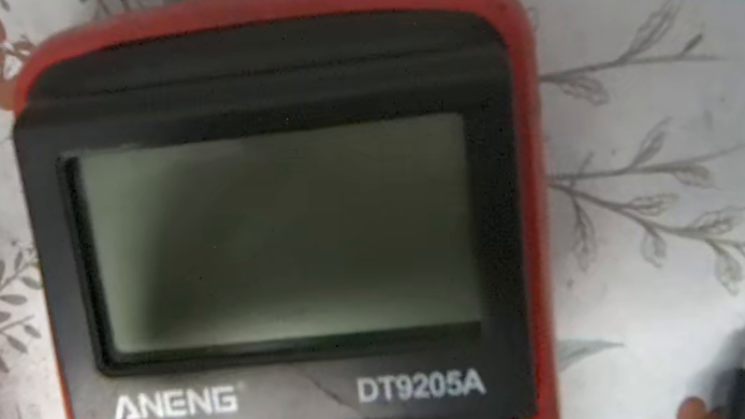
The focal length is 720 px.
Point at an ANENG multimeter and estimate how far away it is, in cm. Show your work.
Position in the image: (281, 155)
Opposite edges: (62, 380), (552, 337)
Size in the image = √((552 − 62)² + (380 − 337)²) = 492 px
Real size ≈ 8.4 cm
Depth = focal length × real size / size in the image = 720 × 8.4 / 492 = 12.3 cm
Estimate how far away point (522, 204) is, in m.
0.116
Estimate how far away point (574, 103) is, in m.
0.145
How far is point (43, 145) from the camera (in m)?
0.117
